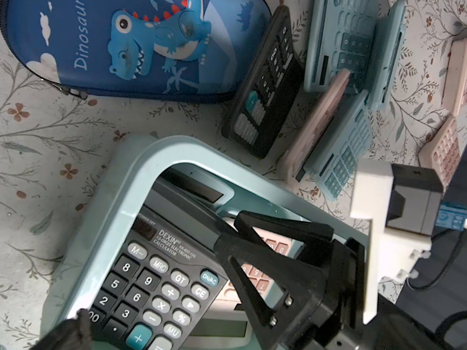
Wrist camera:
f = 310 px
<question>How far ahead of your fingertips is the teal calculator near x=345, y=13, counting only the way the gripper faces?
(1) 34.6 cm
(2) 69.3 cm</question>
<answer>1</answer>
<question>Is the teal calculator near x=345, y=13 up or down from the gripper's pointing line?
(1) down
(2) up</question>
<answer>2</answer>
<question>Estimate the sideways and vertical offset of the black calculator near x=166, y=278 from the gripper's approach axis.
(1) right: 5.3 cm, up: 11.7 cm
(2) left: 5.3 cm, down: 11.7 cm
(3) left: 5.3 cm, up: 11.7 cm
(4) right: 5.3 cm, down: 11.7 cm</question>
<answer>2</answer>
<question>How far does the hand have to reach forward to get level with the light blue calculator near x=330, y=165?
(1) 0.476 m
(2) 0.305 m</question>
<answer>2</answer>
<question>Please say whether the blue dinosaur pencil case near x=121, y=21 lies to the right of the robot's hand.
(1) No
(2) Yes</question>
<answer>1</answer>
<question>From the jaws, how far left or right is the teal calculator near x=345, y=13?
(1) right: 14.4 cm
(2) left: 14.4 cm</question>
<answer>1</answer>
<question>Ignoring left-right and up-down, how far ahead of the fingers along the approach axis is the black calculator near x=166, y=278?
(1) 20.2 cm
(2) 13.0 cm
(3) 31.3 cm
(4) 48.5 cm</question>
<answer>2</answer>
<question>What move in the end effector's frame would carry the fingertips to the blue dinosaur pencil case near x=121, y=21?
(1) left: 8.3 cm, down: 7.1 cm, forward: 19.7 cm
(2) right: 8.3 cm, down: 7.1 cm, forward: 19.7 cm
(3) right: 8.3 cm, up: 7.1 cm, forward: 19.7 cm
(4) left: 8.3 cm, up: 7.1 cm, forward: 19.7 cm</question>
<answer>4</answer>
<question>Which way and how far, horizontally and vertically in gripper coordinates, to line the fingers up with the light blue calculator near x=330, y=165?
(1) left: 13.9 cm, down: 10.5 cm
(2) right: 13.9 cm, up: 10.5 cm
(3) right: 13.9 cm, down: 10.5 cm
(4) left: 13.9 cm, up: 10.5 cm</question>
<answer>3</answer>
